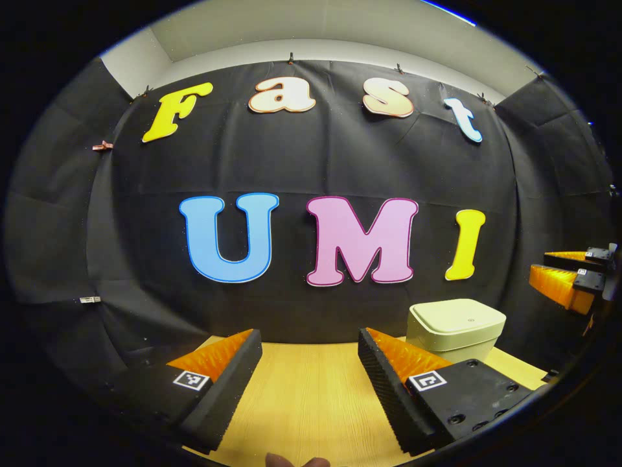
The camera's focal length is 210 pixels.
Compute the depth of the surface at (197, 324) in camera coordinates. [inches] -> About 26.8in.
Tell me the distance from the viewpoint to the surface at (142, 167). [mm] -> About 586mm.
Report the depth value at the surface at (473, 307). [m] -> About 0.374m.
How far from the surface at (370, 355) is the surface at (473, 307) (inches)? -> About 18.6in.
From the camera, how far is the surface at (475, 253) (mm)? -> About 646mm.
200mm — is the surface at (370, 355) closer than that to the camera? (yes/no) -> Yes.
